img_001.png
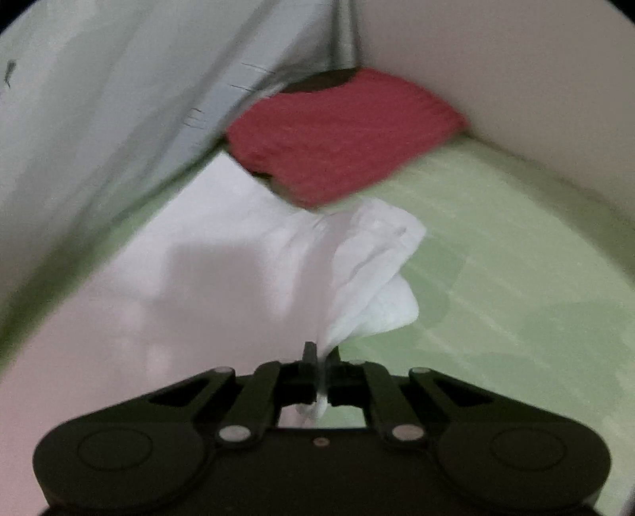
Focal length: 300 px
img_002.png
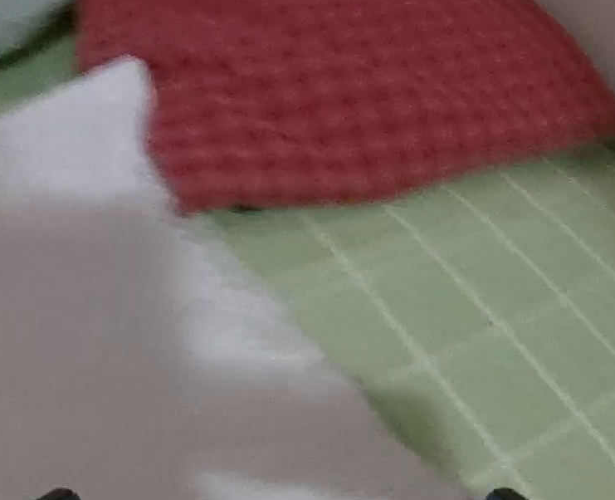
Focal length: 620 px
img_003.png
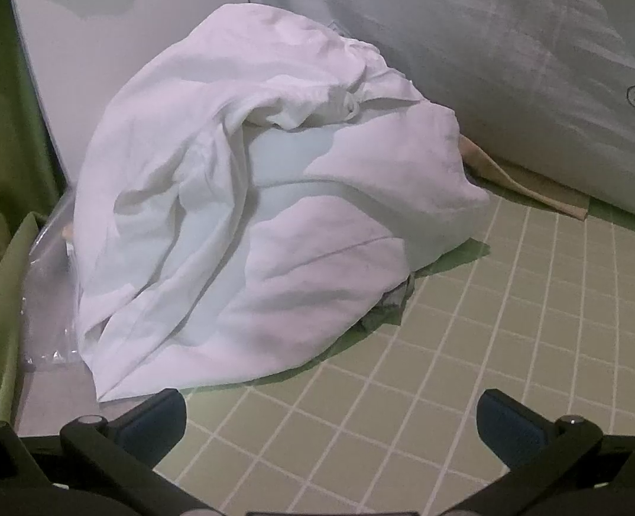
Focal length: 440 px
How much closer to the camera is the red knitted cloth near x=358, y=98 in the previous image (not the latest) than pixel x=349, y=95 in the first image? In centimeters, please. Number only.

5.5

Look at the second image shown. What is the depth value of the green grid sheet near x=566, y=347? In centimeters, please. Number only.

23.0

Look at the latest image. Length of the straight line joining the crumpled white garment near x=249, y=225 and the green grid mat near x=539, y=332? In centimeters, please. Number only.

26.1

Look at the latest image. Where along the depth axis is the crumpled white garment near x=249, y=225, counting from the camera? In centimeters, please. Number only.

35.3

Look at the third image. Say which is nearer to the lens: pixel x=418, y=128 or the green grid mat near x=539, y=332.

green grid mat near x=539, y=332

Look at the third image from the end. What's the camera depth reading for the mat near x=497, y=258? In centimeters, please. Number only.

22.6

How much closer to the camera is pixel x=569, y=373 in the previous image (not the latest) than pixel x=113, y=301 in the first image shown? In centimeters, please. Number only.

4.0

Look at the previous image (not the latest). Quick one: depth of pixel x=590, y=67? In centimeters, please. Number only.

34.5

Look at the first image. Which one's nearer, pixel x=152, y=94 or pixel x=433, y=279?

pixel x=433, y=279

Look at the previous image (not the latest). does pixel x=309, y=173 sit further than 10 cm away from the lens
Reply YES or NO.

YES

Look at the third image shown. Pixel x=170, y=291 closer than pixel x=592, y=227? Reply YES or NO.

YES

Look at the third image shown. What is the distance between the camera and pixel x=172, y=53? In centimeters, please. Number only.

43.0

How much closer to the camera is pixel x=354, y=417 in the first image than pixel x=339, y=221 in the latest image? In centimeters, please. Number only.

18.4

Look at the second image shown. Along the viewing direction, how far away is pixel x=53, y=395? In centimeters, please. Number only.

19.6

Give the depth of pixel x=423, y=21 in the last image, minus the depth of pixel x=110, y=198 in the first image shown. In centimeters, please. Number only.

17.7

